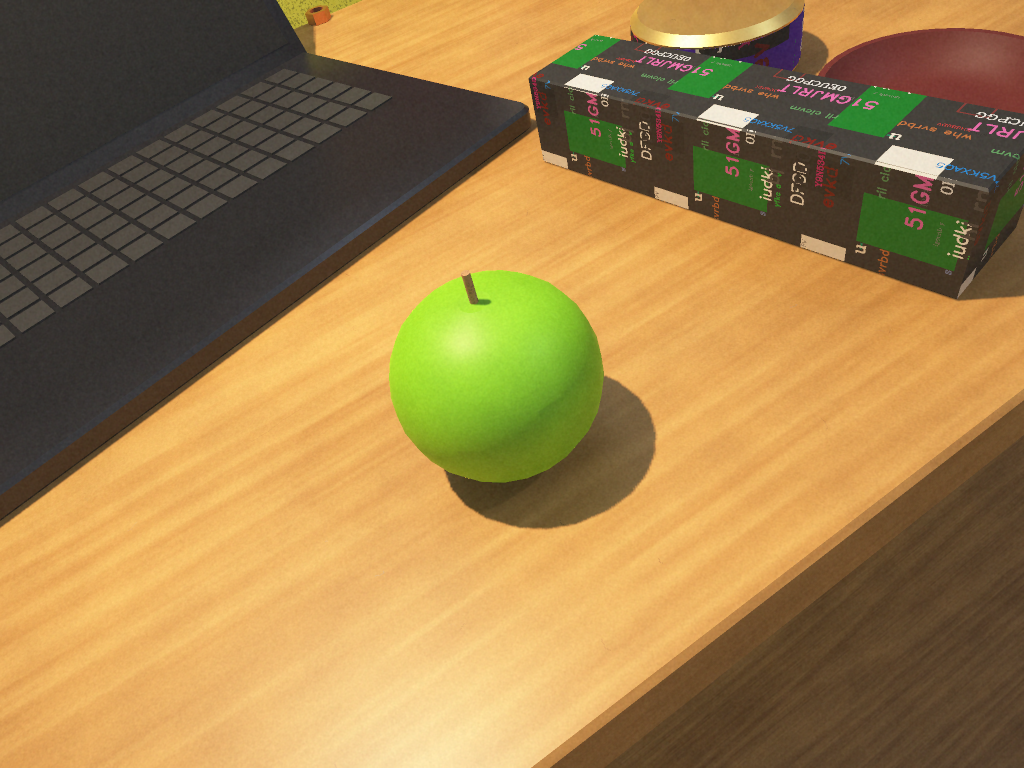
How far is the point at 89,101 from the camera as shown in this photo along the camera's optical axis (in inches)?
16.94

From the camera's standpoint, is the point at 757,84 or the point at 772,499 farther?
the point at 757,84

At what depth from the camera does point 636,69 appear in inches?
12.58

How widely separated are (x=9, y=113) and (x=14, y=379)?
19.2cm

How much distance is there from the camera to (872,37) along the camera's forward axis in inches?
15.26

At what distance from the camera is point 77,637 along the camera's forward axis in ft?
0.747

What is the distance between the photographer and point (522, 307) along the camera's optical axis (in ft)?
0.666

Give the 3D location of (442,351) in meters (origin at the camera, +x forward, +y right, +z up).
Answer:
(0.200, -0.019, 0.009)

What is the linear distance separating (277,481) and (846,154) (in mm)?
221

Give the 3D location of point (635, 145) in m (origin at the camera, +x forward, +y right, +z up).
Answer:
(0.314, 0.052, 0.101)

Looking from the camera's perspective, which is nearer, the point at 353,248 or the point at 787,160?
the point at 787,160

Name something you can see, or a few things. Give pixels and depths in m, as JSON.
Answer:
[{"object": "box", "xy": [792, 155], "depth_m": 0.262}]

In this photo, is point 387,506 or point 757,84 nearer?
point 387,506

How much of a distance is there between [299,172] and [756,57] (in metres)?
0.232

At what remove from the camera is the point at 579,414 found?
0.208 meters

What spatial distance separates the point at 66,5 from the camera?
41.8 cm

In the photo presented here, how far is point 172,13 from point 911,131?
419 millimetres

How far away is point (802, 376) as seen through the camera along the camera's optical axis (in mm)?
242
